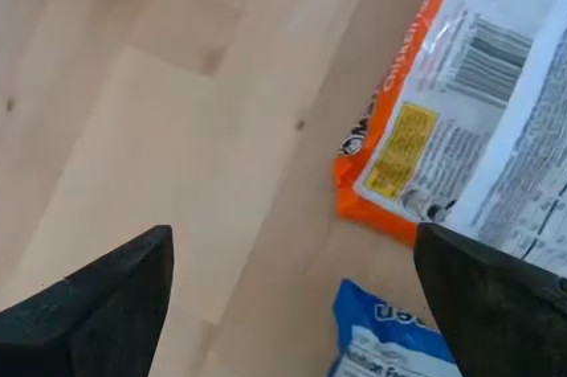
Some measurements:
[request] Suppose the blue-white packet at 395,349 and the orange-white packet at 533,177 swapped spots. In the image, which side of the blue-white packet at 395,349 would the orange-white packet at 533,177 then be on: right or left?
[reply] left
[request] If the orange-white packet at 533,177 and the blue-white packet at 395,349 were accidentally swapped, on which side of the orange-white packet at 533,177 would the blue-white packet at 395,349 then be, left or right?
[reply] right
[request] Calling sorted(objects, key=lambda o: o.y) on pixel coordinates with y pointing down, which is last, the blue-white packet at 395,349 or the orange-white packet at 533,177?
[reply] the blue-white packet
